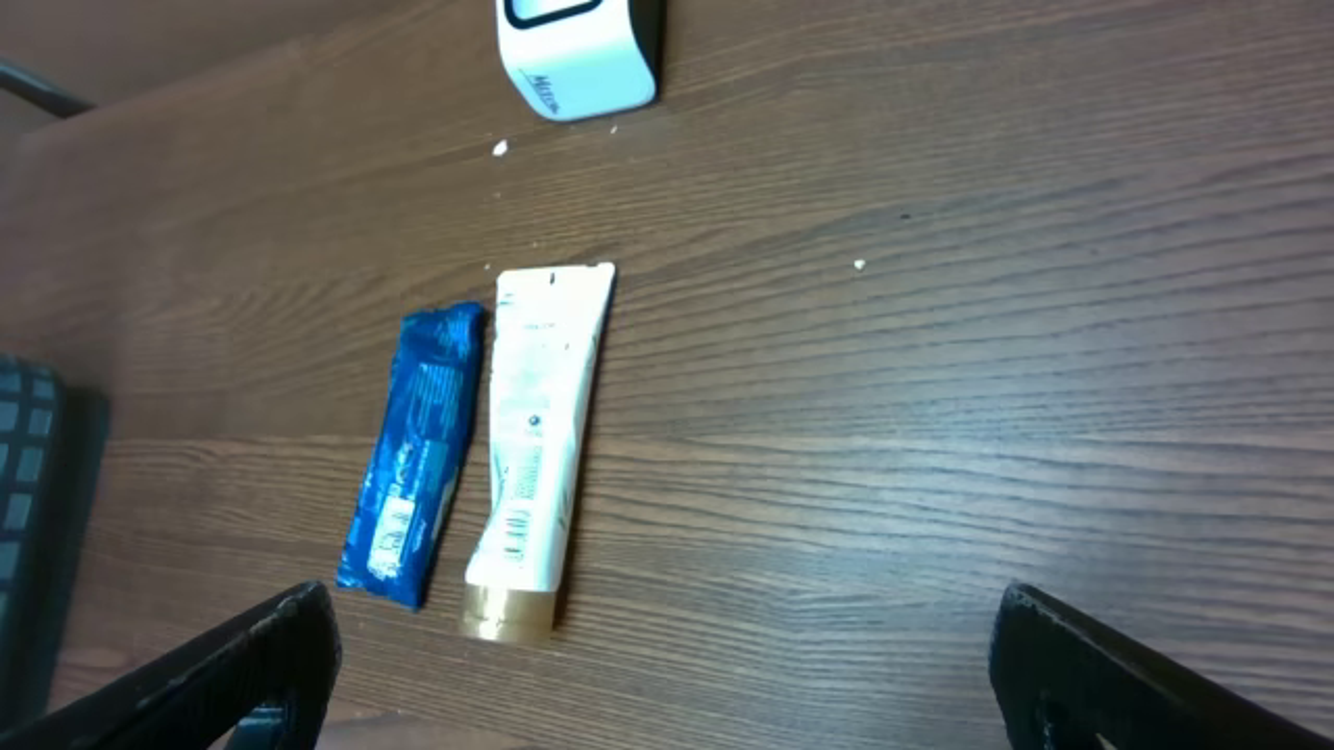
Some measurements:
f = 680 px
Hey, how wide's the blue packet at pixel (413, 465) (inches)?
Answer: That'd be about 1.9 in.
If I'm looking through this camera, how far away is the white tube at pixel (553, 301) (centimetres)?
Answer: Estimated at 40.2 cm.
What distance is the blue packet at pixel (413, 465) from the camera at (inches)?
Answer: 15.4 in.
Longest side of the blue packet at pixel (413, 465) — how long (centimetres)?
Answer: 18.1 cm or so.
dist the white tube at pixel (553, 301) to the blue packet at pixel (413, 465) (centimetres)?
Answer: Close to 12.6 cm.
